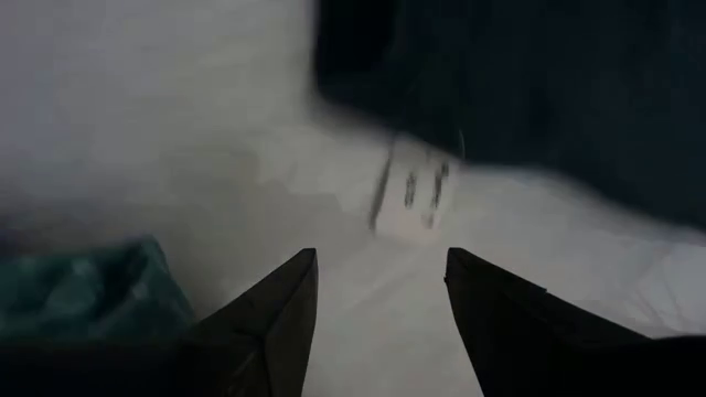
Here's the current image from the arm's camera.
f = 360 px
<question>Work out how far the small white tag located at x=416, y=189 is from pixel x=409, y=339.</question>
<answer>Just about 8.2 cm.</answer>
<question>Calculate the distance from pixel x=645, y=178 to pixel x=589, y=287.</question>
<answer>Estimated: 9.3 cm.</answer>
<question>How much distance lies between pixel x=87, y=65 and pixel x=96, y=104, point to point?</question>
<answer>Straight line: 1.5 cm.</answer>
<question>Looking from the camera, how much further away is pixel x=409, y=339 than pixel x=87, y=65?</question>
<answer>It's 5.9 cm farther away.</answer>
